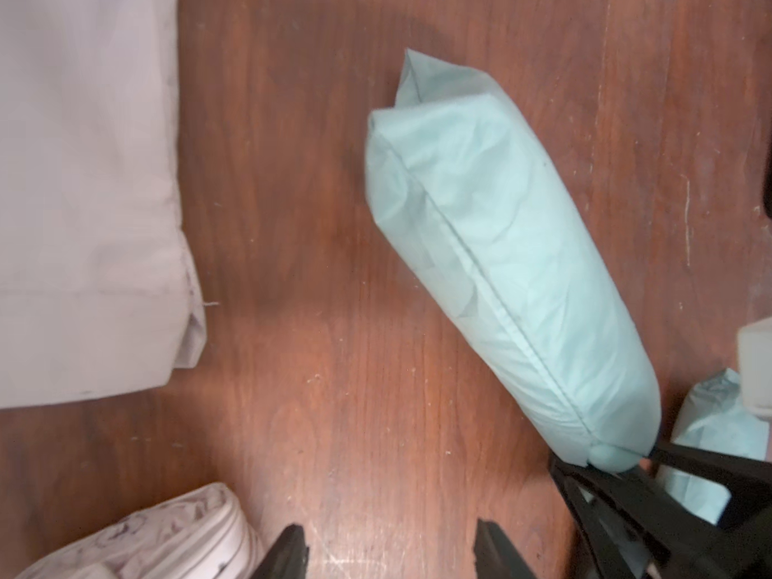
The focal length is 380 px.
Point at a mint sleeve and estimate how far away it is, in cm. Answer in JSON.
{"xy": [505, 267], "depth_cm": 12.6}
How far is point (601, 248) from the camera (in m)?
0.211
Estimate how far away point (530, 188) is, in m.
0.124
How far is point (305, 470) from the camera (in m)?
0.146
